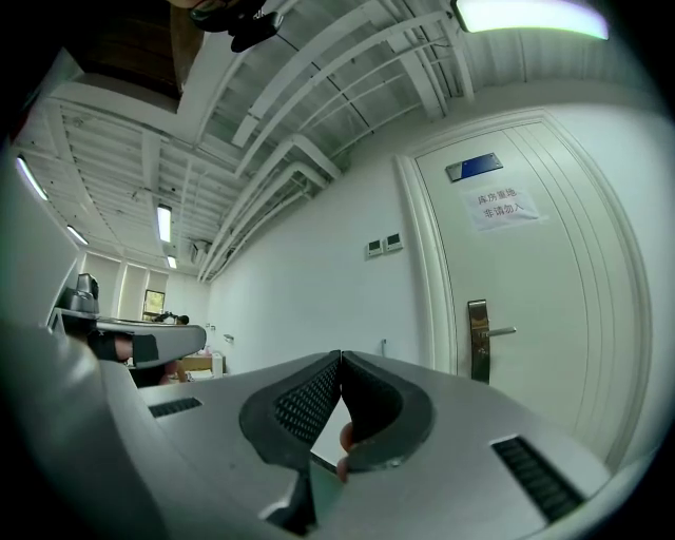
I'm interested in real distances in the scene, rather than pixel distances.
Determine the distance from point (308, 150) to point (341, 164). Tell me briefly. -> Roughly 14.1 inches.
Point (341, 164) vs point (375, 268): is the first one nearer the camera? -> no
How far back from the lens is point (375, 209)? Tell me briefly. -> Close to 38.9 inches.
